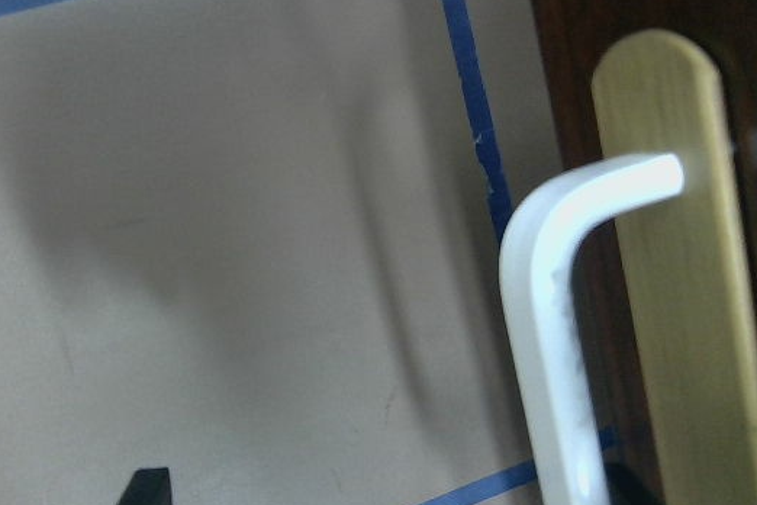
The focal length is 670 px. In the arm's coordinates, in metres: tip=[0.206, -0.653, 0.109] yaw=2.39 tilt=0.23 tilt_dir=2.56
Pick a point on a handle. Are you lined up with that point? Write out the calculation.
Handle: at (548, 366)
Where the gripper would land: (291, 361)
Error right in the picture ≈ 0.036 m
Error up in the picture ≈ 0.029 m
Picture right, in the arm's axes = (cos(yaw), sin(yaw)) = (cos(2.39), sin(2.39)) = (-0.731, 0.683)
Picture up, in the arm's axes = (-sin(yaw), cos(yaw)) = (-0.683, -0.731)
Move = error right × picture right + error up × picture up = 0.036 × (-0.731, 0.683) + 0.029 × (-0.683, -0.731) = (-0.046, 0.003) m
New position = tip + move = (0.206, -0.653) + (-0.046, 0.003) = (0.160, -0.650) m
Distance to move = √((-0.046)² + 0.003²) = 0.046 m
Lined up (within 0.02 m)? 0.046 ≥ 0.02, so no
